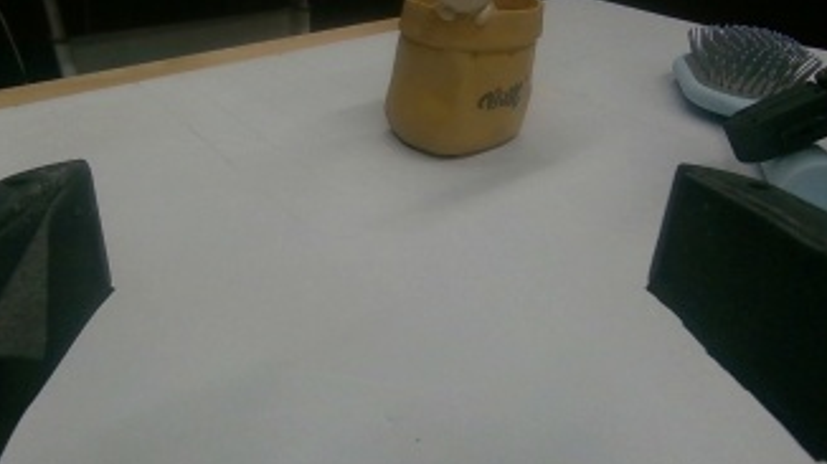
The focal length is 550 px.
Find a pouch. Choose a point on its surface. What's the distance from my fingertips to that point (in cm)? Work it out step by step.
Where the fingertips would meet: pixel (377, 192), depth: about 10.8 cm
Pouch: pixel (462, 69), depth: about 28.3 cm
Ahead = object depth - fingertip depth = 28.3 - 10.8 = 17.5 cm
Right of the fingertips: about 5.2 cm
Down from the fingertips: about -7.1 cm
Straight-line distance = sqrt(ahead^2 + right^2 + down^2) = sqrt(17.5^2 + 5.2^2 + (-7.1)^2) = 19.6 cm
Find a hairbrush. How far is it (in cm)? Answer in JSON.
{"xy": [752, 67], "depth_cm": 34.8}
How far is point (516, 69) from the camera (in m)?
0.294
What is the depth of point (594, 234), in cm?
25.0
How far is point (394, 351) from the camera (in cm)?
19.0
